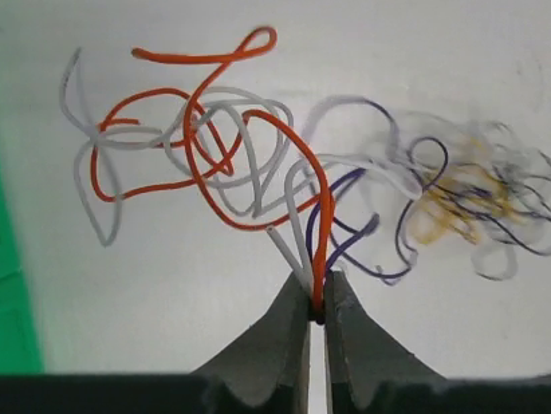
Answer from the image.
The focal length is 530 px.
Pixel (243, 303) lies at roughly 32.5 centimeters from the camera.
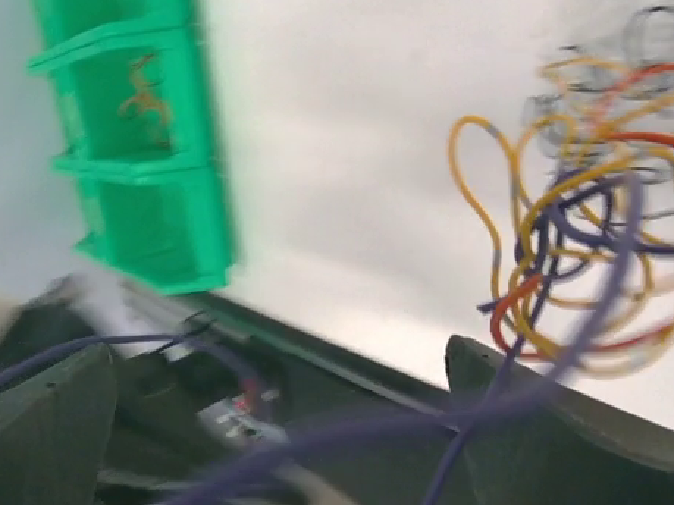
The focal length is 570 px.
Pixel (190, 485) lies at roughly 20.7 centimeters from the camera.
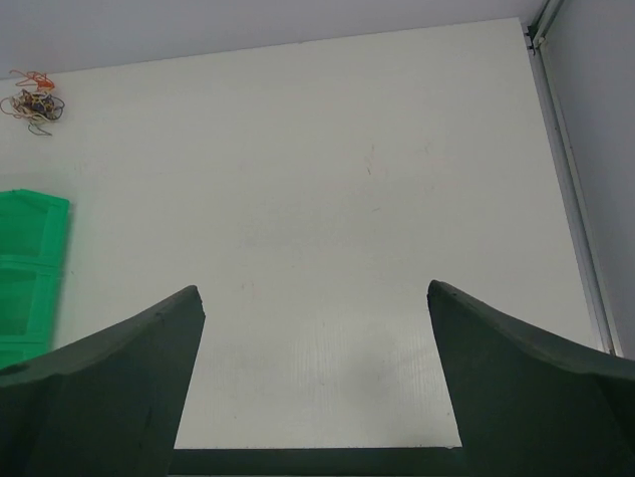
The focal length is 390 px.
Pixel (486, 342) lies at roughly 9.9 centimeters from the camera.
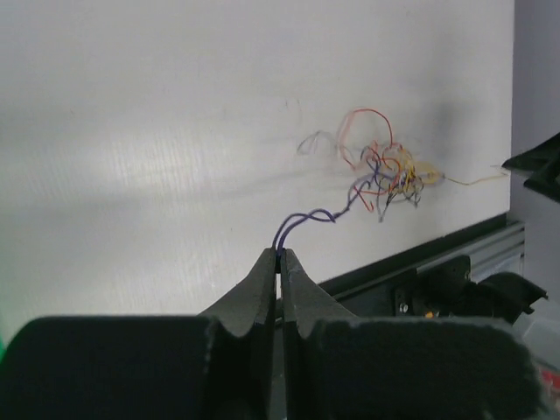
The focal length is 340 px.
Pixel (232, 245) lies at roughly 38.6 centimeters from the camera.
